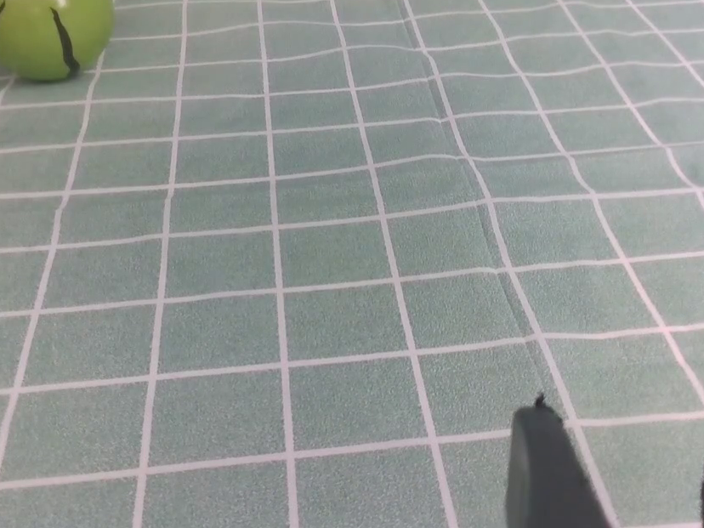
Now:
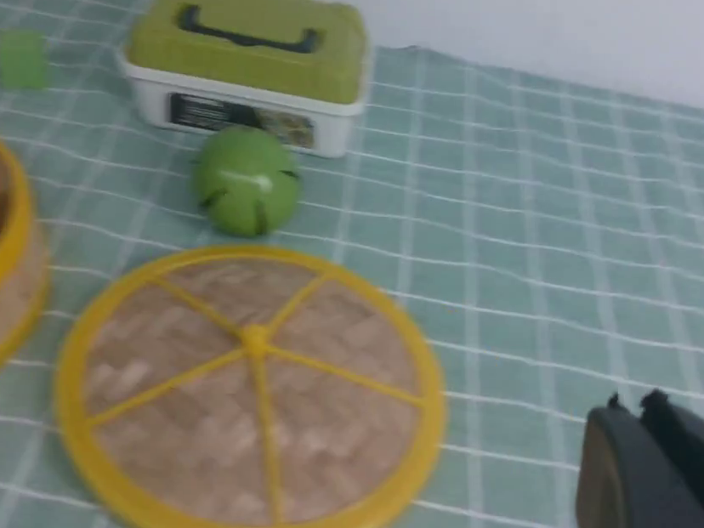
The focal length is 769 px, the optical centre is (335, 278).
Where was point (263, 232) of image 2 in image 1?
[76, 67]
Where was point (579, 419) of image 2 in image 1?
[519, 157]
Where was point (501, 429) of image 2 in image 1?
[424, 190]
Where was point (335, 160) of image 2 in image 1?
out of view
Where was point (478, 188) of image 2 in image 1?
out of view
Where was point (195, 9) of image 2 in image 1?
out of view
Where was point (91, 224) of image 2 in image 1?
out of view
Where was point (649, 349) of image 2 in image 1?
[582, 75]
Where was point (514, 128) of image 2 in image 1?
out of view
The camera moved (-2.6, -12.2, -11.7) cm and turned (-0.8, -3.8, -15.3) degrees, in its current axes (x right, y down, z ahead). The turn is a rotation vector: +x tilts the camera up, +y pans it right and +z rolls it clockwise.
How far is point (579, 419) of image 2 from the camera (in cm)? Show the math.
In image 1: (519, 157)
Lens distortion: small
Without the rotation = (519, 157) rotated by (0.8, 3.8, 15.3) degrees = (601, 205)
Parallax in y = 205 - 419 = -214 px
Pixels from centre = 205 - 278 = -73 px
Depth = (focal length * move down - pixels from centre * move ahead) / parallax = (769 * (-12.2) - (-73) * (-11.7)) / (-214) = (-9381.8 - 854.1) / (-214) = -10235.9 / (-214) = 47.8 cm
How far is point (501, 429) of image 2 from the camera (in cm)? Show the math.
In image 1: (424, 190)
Lens distortion: small
Without the rotation = (424, 190) rotated by (0.8, 3.8, 15.3) degrees = (498, 212)
Parallax in y = 212 - 429 = -217 px
Pixels from centre = 212 - 278 = -66 px
Depth = (focal length * move down - pixels from centre * move ahead) / parallax = (769 * (-12.2) - (-66) * (-11.7)) / (-217) = (-9381.8 - 772.2) / (-217) = -10154 / (-217) = 46.8 cm
